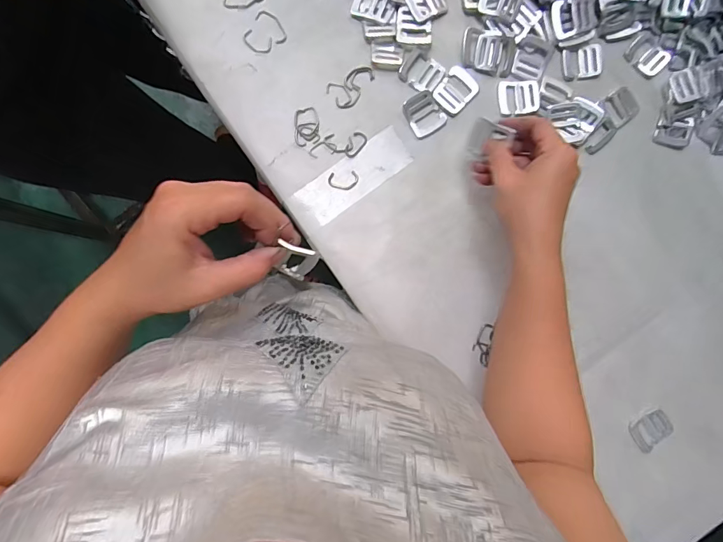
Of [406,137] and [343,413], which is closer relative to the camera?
[343,413]

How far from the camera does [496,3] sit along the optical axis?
446 mm

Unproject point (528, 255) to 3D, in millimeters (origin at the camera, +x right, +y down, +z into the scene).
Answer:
(140, -13, 352)

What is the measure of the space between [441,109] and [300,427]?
0.371 meters

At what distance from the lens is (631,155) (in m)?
0.473

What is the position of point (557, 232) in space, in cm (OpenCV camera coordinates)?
(16.2, -3.2, 34.6)

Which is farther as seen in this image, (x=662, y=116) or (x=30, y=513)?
(x=662, y=116)

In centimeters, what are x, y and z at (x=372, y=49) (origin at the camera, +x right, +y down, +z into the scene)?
(1.2, -23.7, 44.3)

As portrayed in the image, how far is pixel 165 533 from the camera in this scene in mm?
163

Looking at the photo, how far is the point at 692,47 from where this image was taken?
1.522ft

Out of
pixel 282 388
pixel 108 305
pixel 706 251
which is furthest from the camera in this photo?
pixel 706 251

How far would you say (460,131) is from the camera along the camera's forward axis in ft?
1.492

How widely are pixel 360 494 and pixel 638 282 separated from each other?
1.434 ft

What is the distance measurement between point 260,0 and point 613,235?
18.40 inches

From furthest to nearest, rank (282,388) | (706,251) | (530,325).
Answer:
(706,251) > (530,325) > (282,388)

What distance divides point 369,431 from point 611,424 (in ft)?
1.328

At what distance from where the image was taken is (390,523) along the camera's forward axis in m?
0.189

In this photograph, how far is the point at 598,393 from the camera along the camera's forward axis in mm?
483

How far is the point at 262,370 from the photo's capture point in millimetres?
210

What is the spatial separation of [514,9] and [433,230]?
25.0 centimetres

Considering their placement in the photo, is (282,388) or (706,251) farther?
(706,251)

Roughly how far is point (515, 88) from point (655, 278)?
27.2 centimetres

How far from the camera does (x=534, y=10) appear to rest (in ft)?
1.480
